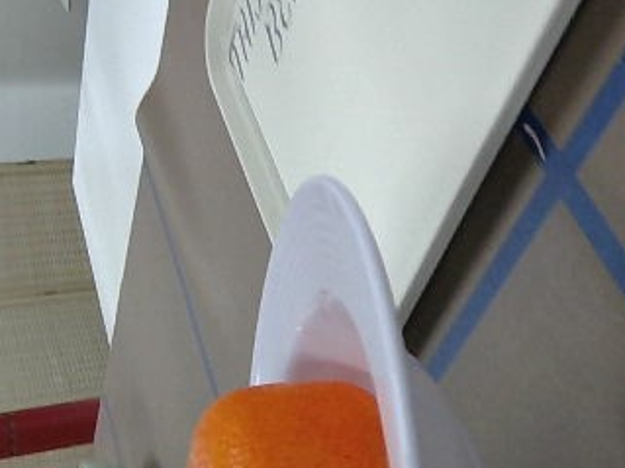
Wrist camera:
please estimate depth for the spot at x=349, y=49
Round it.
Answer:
That's 41 centimetres.
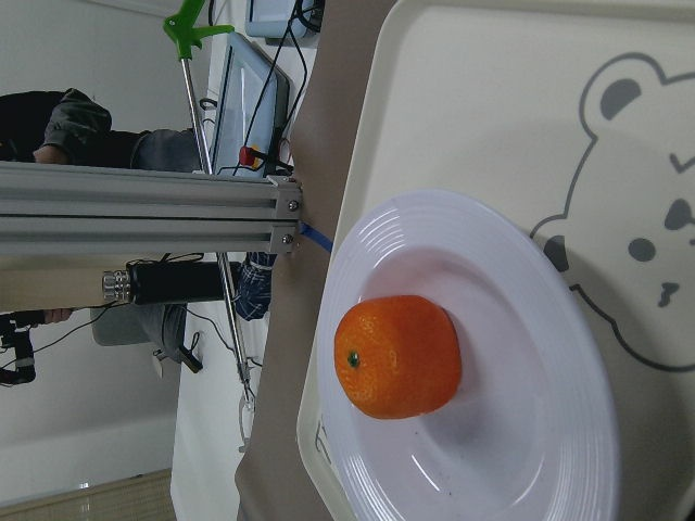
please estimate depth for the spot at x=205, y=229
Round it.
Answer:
That's 42 centimetres.
